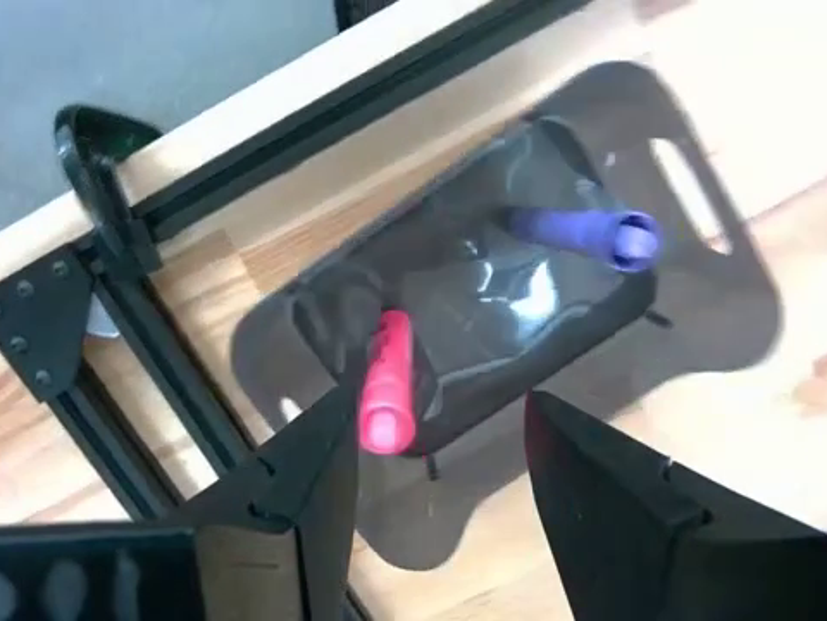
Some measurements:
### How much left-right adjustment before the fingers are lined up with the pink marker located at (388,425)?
1.4 cm to the left

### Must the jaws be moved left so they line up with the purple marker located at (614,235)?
no

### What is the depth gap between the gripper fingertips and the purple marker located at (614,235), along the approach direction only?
7.5 cm

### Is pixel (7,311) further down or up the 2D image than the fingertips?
up

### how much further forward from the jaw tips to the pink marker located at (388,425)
6.3 cm

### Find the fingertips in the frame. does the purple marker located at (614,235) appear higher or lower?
higher

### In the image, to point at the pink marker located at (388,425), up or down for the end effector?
down

